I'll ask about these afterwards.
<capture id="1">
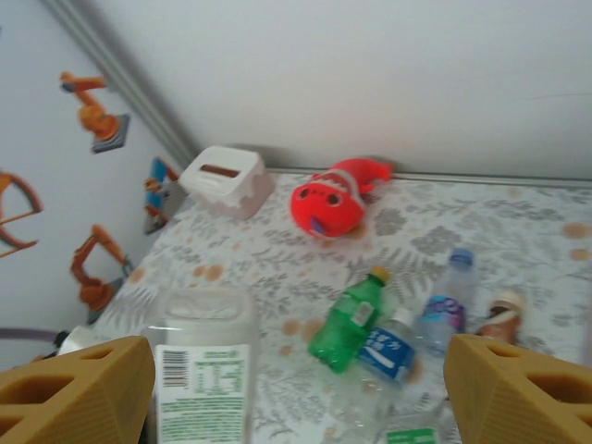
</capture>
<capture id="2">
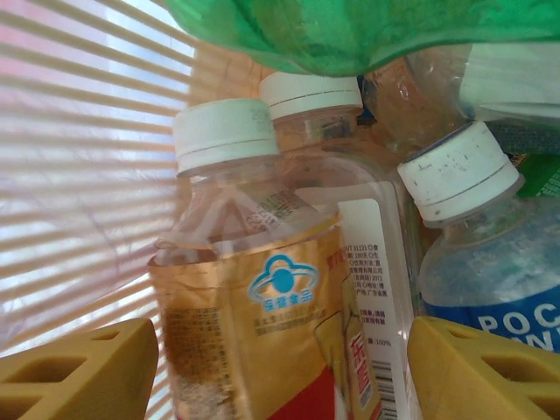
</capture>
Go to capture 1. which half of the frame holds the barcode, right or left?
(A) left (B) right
A
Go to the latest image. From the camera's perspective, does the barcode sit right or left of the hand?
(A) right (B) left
A
